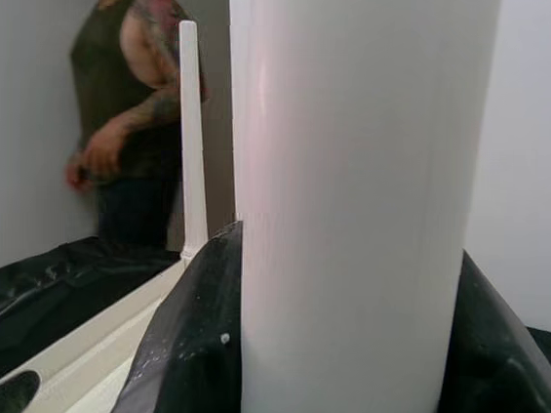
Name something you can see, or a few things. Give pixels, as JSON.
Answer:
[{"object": "person", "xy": [129, 108]}]

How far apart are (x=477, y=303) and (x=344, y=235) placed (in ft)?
0.090

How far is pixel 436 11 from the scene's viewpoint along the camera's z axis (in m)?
0.053

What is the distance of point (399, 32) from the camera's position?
5.2 centimetres

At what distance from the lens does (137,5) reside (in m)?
0.896

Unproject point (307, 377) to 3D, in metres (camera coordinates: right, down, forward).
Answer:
(0.005, 0.024, 0.057)

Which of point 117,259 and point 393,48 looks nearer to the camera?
point 393,48

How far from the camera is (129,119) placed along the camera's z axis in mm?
933

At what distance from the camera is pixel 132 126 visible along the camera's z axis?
934mm

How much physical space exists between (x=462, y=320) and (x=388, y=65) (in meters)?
0.040

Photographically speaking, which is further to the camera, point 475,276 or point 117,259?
point 117,259

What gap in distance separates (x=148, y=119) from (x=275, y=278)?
3.137 feet

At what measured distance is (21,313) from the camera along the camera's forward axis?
1.930 ft

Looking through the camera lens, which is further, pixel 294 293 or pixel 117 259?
pixel 117 259

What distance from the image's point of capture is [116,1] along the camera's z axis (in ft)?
2.997

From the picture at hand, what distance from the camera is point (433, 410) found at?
61 millimetres

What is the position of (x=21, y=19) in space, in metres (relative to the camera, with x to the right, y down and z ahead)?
(-0.541, -0.400, 0.839)
